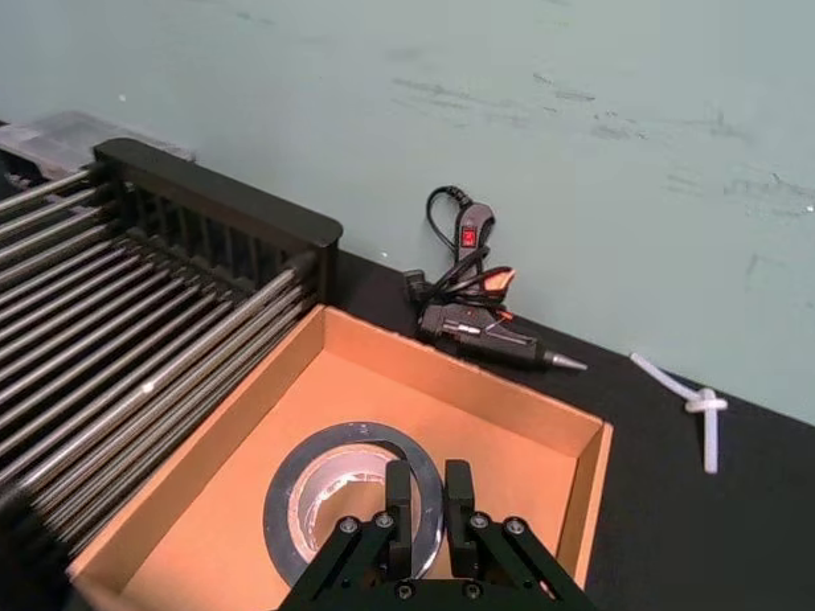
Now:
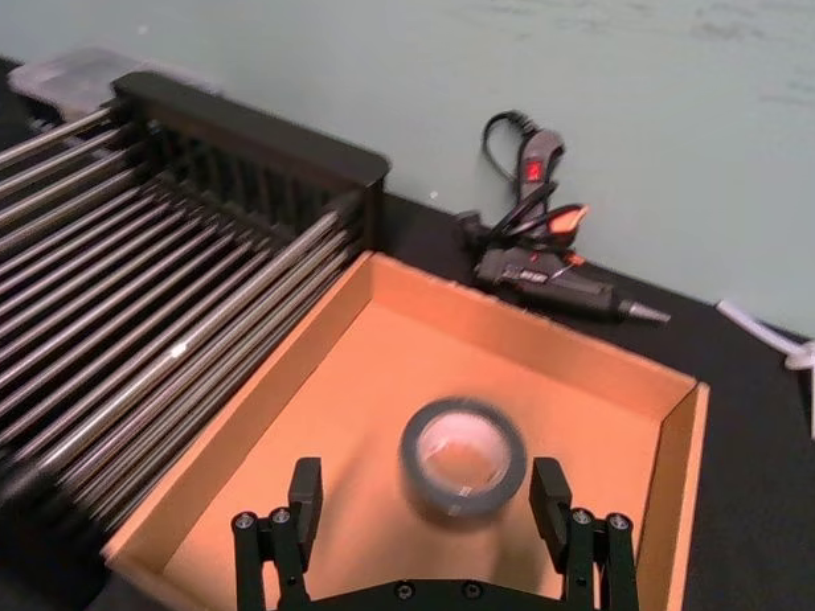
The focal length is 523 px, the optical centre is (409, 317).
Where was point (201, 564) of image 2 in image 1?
[159, 585]
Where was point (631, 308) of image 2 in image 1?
[554, 358]
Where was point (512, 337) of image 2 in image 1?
[448, 382]
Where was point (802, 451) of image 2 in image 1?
[696, 481]
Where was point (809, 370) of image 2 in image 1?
[702, 413]
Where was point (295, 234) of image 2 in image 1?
[256, 288]
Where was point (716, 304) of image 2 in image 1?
[629, 356]
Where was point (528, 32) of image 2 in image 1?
[463, 123]
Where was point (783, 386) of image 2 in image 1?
[683, 427]
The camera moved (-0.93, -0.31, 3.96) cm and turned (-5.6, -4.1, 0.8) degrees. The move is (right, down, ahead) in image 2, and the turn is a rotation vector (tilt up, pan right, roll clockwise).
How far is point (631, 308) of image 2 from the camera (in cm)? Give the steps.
In image 1: (554, 358)
Lens distortion: small
Corrected for the turn = (554, 358) rotated by (5.6, 4.1, -0.8) degrees = (595, 305)
Shift in x = 595 - 631 = -36 px
Pixels from centre = 595 - 409 = 186 px
Depth = (focal length × move right - pixels from centre × move ahead) / shift = (523 × (-0.93) - 186 × 3.96) / (-36) = (-486.39 - 736.56) / (-36) = -1222.95 / (-36) = 34.0 cm
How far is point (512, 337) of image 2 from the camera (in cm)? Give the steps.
In image 1: (448, 382)
Lens distortion: small
Corrected for the turn = (448, 382) rotated by (5.6, 4.1, -0.8) degrees = (486, 330)
Shift in x = 486 - 512 = -26 px
Pixels from centre = 486 - 409 = 77 px
Depth = (focal length × move right - pixels from centre × move ahead) / shift = (523 × (-0.93) - 77 × 3.96) / (-26) = (-486.39 - 304.92) / (-26) = -791.31 / (-26) = 30.4 cm
